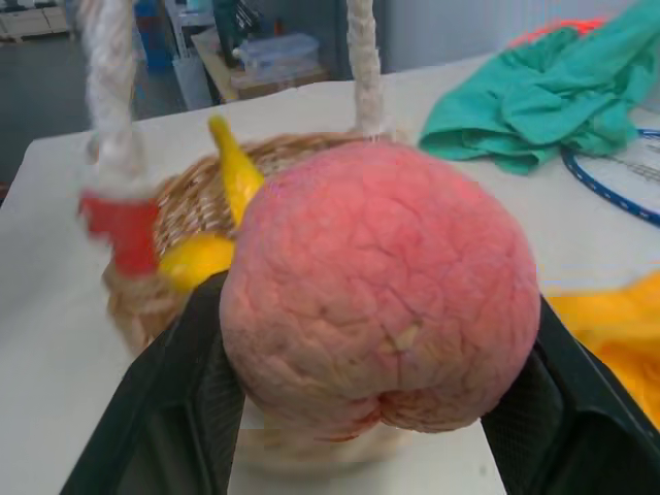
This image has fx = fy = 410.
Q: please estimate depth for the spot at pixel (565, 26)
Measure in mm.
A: 535 mm
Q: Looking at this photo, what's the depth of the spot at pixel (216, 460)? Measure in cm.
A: 6.3 cm
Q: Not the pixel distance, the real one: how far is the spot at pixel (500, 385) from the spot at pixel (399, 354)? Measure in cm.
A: 1.8 cm
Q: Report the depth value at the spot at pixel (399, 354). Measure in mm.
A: 56 mm
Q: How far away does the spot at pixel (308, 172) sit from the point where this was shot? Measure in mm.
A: 67 mm
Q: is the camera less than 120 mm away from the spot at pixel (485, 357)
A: yes
